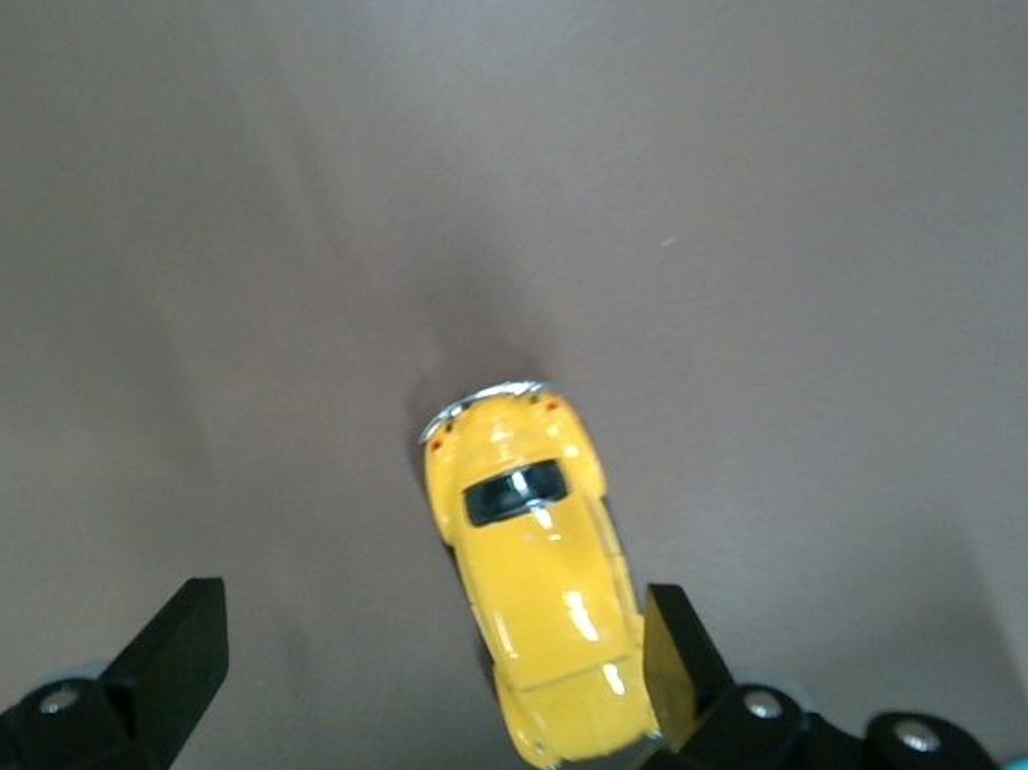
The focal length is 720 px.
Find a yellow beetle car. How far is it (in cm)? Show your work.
Location: (511, 465)
Endpoints: (468, 596), (620, 546)
Span in the image = √((620 − 468)² + (596 − 546)²) = 160 px
Real span ≈ 4.1 cm
Distance from the camera = focal length × real span / span in the image = 720 × 4.1 / 160 = 18.4 cm
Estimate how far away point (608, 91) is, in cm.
19.3
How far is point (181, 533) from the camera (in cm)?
20.0
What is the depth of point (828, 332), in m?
0.202
